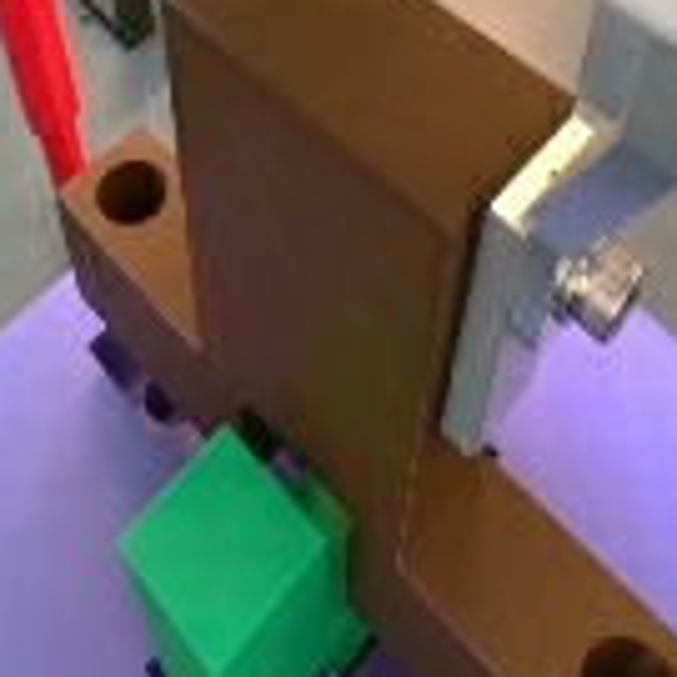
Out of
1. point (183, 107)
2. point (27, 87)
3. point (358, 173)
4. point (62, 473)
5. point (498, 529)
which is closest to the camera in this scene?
point (358, 173)

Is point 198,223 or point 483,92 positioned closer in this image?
point 483,92

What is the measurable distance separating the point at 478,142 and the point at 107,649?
0.456ft

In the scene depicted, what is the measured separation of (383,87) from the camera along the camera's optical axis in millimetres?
126

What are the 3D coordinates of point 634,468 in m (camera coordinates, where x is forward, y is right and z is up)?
(0.228, 0.084, -0.028)

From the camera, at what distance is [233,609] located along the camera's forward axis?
0.486 ft

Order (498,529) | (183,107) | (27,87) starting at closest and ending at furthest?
(183,107), (498,529), (27,87)

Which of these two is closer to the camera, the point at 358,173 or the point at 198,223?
the point at 358,173

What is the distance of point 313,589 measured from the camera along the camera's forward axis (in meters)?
0.164

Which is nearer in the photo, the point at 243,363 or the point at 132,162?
the point at 243,363

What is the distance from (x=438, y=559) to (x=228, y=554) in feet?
0.150

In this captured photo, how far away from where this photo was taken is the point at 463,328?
12.8 cm

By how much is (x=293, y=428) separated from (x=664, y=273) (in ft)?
0.710

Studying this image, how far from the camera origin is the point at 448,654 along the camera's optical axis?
0.166 metres

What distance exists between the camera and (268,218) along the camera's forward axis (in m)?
0.143

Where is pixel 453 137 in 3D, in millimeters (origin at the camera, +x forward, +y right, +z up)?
(121, 17, 22)

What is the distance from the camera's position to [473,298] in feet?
0.404

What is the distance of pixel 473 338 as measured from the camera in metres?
0.127

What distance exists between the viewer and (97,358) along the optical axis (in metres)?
0.249

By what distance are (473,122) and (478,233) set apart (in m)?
0.014

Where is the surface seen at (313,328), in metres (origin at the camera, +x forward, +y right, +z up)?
(0.148, -0.005, 0.001)

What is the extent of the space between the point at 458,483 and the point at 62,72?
193 millimetres

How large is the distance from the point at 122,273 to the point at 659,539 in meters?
0.155
